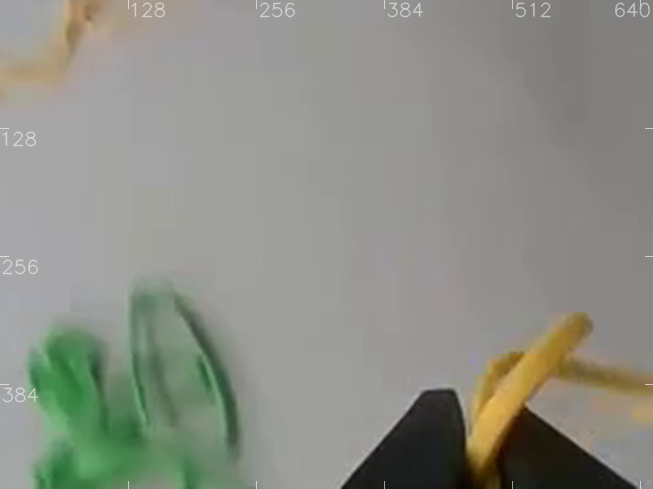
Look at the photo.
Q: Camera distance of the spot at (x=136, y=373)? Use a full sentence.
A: The z-distance from the camera to the spot at (x=136, y=373) is 325 mm.
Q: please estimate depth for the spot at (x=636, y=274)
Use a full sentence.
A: In camera coordinates, the spot at (x=636, y=274) has a depth of 252 mm.
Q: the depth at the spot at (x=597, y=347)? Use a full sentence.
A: Measured from the camera, the spot at (x=597, y=347) is 249 mm away.
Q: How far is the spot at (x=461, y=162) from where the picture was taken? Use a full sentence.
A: From the look of it, the spot at (x=461, y=162) is 298 mm from the camera.
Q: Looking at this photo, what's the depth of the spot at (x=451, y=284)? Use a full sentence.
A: The distance between the lens and the spot at (x=451, y=284) is 280 mm.
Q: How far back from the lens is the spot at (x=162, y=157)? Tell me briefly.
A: The spot at (x=162, y=157) is at a depth of 368 mm.
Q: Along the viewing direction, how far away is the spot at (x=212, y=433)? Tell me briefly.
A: The depth of the spot at (x=212, y=433) is 299 mm.
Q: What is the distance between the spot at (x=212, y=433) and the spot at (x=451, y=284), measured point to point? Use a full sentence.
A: Going straight from the spot at (x=212, y=433) to the spot at (x=451, y=284) covers 100 mm.
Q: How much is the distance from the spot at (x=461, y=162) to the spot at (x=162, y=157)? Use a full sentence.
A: The segment joining the spot at (x=461, y=162) and the spot at (x=162, y=157) has a length of 137 mm.
